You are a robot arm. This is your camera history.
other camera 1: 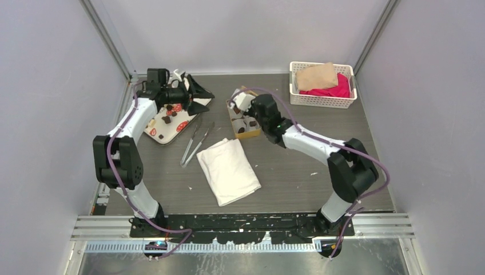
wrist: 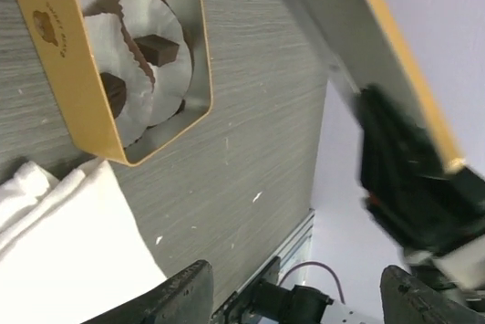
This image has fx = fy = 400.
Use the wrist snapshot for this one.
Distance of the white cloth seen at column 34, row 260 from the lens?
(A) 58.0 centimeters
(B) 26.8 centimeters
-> B
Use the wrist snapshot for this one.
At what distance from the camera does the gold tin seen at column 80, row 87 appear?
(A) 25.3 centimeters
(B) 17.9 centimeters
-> A
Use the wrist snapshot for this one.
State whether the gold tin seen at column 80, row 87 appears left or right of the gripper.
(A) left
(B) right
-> A
